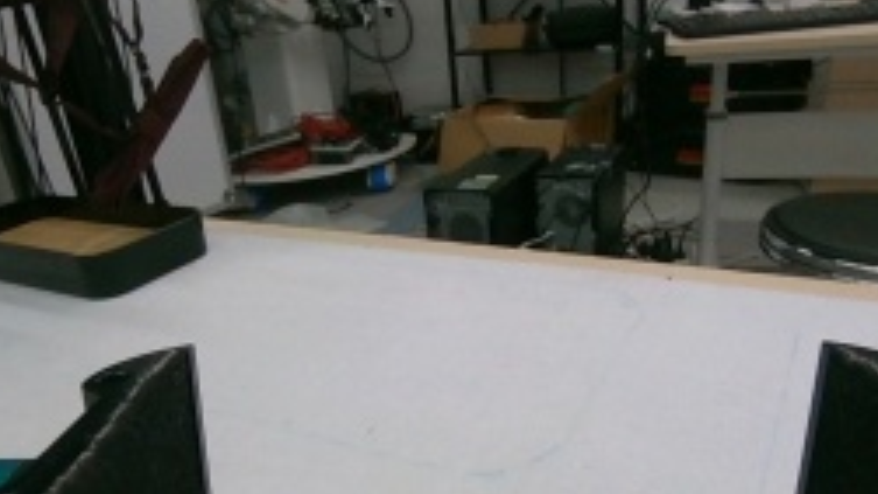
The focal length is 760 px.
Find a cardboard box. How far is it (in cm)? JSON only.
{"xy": [522, 120], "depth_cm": 257.4}
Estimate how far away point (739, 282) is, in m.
0.404
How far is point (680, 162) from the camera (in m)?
2.884
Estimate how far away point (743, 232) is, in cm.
223.1
